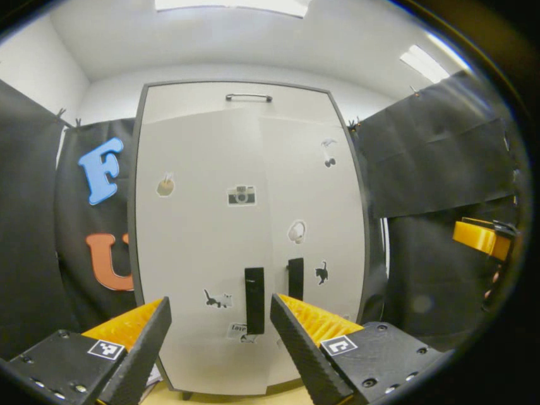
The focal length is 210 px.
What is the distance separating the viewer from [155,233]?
0.30 metres

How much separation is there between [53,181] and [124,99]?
1.29m

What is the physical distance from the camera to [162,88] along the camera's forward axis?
39.8 cm

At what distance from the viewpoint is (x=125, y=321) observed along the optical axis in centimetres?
7.3

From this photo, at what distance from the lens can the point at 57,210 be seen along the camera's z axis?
0.54 metres

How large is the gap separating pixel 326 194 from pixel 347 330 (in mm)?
363

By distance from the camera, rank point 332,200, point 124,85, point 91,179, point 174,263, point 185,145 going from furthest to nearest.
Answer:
point 124,85, point 91,179, point 332,200, point 185,145, point 174,263

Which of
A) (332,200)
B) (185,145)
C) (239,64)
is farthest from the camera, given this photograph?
(239,64)

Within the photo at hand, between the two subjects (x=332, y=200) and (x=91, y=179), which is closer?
(x=332, y=200)

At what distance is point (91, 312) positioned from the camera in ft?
1.78

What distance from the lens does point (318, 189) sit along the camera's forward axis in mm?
420

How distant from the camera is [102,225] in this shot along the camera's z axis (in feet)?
2.22

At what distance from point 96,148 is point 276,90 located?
0.90 metres

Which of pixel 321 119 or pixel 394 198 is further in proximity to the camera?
pixel 394 198

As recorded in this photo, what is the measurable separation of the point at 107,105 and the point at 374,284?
2.54m

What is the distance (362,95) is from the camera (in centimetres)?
212.8

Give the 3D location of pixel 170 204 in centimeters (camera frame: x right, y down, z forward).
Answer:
(-17.0, 0.3, 31.9)

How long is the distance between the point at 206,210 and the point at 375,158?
1.28 meters

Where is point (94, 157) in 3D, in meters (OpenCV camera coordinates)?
(-0.833, -0.271, 0.686)

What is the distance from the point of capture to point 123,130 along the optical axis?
779 millimetres

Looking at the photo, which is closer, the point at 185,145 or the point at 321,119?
the point at 185,145

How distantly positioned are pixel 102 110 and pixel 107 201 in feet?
4.26

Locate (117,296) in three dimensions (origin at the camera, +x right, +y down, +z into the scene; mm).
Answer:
(-684, 508, 649)
